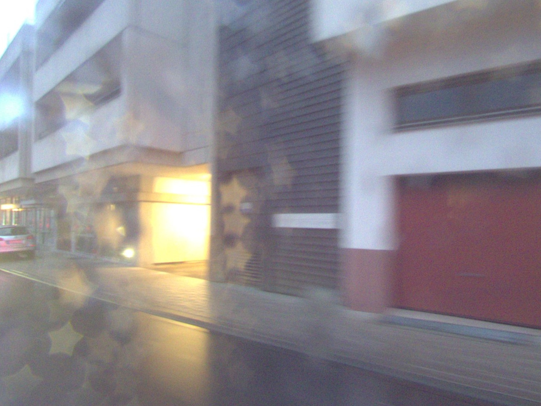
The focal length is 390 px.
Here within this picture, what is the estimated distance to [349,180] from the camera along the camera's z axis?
6.70 m

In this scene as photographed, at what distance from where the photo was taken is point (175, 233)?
14.0 metres

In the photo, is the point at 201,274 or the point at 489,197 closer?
the point at 489,197

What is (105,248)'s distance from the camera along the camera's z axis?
603 inches

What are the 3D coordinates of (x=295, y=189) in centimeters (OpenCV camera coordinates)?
(51, -26, 789)

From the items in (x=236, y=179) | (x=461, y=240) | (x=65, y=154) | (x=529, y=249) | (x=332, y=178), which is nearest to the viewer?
(x=529, y=249)

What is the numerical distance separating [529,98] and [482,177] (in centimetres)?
115

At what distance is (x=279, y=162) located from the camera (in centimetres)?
825

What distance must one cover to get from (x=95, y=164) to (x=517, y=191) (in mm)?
10734

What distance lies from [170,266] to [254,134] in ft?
22.4

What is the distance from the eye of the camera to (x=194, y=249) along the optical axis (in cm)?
1449

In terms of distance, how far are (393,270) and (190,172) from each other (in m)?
7.59

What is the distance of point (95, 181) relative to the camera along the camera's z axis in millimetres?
15010

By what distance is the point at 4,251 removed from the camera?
15344 mm

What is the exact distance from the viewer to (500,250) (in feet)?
18.5

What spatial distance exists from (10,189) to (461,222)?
22.1 meters

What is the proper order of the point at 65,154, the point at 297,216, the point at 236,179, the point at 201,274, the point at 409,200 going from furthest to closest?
the point at 65,154 > the point at 201,274 > the point at 236,179 > the point at 297,216 > the point at 409,200

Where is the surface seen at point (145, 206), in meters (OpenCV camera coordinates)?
(-4.30, 0.11, 13.20)

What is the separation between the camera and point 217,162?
32.3 ft

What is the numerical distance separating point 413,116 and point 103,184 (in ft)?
42.9

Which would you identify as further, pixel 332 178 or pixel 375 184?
pixel 332 178

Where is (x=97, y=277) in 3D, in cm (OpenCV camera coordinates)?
(-503, 210, 1103)

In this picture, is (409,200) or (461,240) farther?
(409,200)
